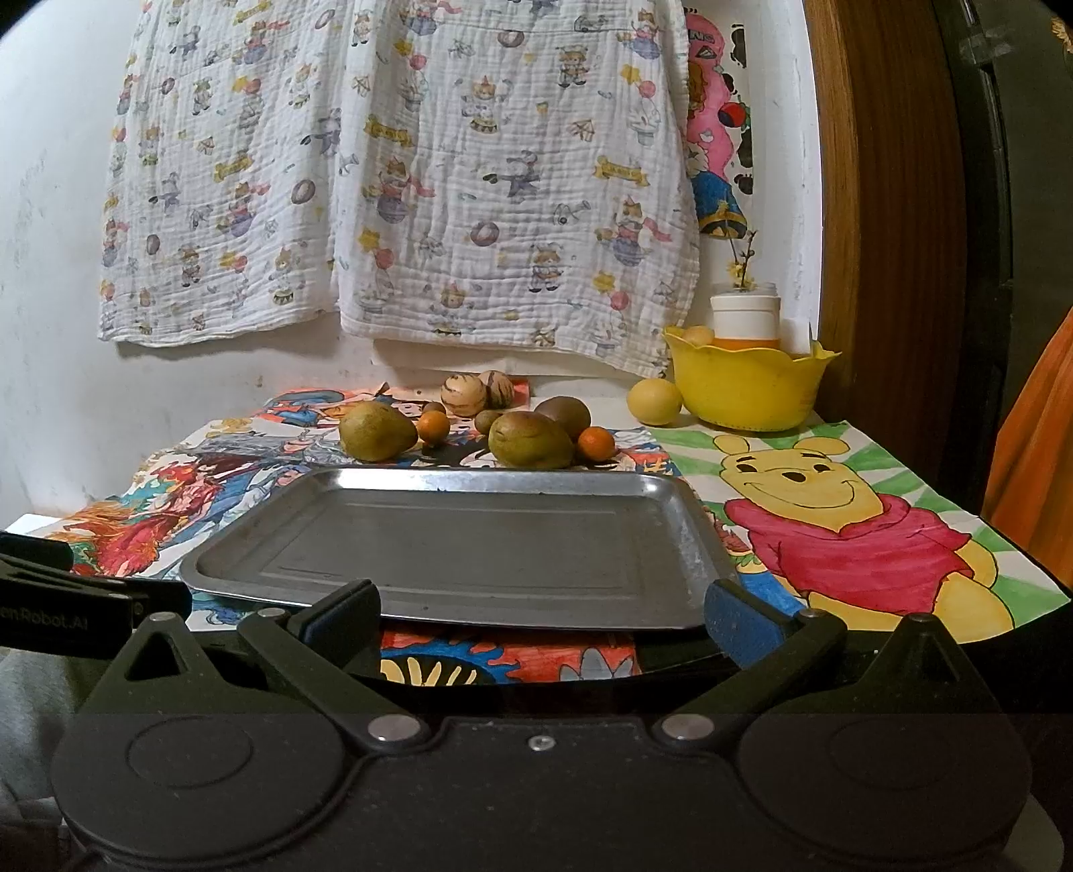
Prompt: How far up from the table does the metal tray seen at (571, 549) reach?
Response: 1.9 cm

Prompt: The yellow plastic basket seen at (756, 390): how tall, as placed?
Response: 9.1 cm

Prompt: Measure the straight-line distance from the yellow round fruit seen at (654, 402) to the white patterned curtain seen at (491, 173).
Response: 35.6 cm

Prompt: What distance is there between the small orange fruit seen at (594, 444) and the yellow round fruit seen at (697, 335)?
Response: 23.4 cm

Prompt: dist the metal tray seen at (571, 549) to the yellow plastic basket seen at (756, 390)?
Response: 30.4 cm

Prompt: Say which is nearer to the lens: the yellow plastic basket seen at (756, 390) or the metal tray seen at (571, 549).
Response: the metal tray

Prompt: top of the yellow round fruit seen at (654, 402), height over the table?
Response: 4.3 cm

